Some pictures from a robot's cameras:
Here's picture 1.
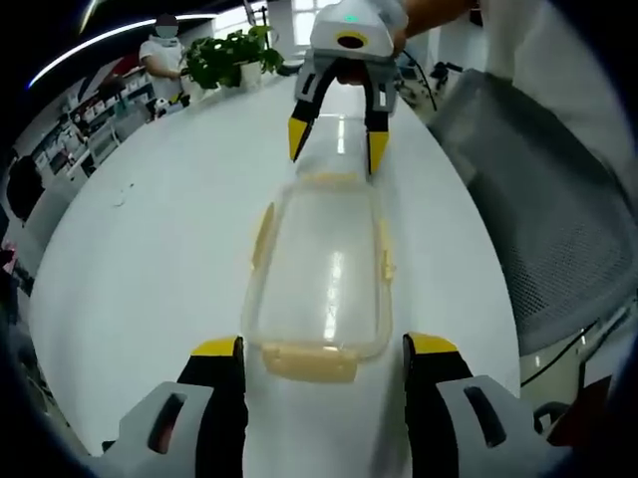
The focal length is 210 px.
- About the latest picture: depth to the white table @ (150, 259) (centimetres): 19
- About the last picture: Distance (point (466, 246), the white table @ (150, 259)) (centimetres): 35
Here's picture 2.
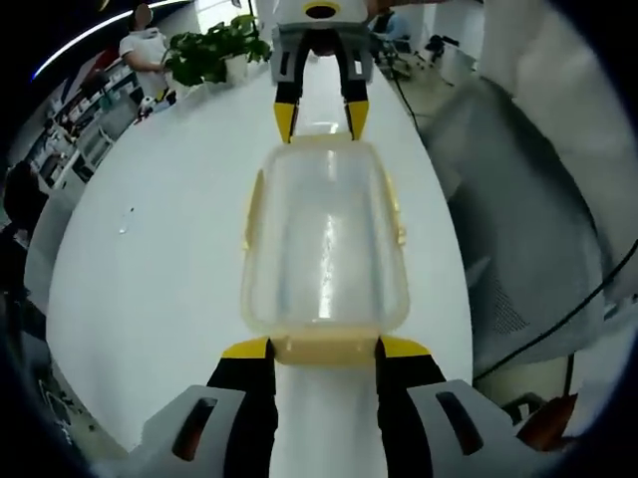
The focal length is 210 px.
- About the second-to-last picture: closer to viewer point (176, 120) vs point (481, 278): point (481, 278)
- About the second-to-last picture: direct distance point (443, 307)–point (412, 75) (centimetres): 359
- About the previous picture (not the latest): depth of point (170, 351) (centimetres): 13
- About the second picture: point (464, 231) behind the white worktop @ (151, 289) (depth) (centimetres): 5
